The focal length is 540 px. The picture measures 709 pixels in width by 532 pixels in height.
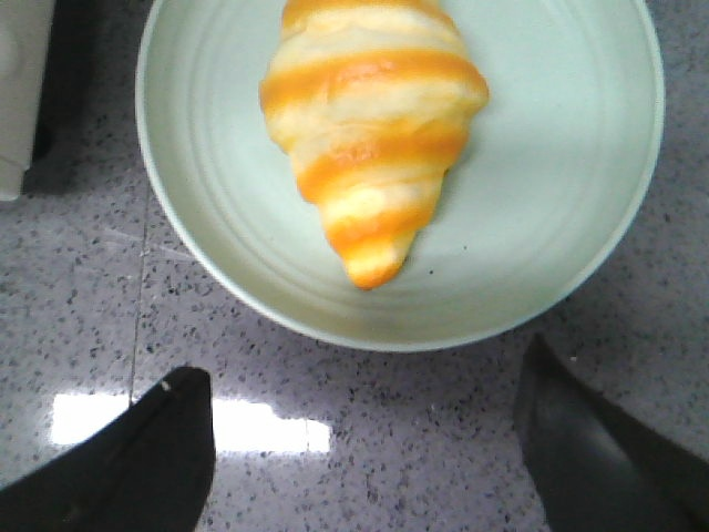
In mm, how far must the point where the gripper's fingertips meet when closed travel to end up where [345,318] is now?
87

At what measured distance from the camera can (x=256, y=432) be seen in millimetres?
219

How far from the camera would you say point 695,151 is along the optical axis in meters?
0.231

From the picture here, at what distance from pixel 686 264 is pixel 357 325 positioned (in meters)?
0.139

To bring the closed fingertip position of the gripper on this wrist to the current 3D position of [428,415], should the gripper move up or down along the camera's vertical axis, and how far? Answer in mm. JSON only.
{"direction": "down", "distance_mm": 33}

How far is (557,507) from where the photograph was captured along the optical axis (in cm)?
9.7

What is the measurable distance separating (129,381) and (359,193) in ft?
0.400

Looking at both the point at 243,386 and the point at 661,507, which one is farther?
the point at 243,386

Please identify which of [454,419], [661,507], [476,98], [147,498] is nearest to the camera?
[661,507]

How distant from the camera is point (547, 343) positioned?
219 mm

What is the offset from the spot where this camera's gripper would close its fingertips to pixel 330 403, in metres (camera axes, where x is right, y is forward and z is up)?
(-0.011, 0.103, -0.029)

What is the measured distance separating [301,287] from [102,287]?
0.085 metres

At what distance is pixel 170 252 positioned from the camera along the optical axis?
22.8 centimetres

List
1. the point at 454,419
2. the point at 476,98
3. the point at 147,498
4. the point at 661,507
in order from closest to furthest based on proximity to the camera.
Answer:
the point at 661,507, the point at 147,498, the point at 476,98, the point at 454,419

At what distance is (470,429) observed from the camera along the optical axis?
0.715 ft

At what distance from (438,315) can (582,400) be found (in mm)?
113

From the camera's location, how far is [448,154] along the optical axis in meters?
0.198

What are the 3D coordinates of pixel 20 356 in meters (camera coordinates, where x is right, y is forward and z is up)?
(-0.134, 0.223, -0.042)

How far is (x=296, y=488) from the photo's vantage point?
216 mm

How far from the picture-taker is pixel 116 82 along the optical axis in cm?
23.7

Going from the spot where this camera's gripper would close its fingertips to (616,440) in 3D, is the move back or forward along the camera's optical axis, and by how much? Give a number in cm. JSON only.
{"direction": "back", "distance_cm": 3.7}

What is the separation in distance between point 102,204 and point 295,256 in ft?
0.279

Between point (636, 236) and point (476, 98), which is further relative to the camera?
point (636, 236)

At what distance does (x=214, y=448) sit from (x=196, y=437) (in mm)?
14

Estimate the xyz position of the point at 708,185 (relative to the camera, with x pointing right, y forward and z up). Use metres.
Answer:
(0.149, 0.229, 0.028)

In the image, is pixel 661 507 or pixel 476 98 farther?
pixel 476 98

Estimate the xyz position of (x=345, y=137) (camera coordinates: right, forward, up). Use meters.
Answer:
(-0.002, 0.186, 0.039)
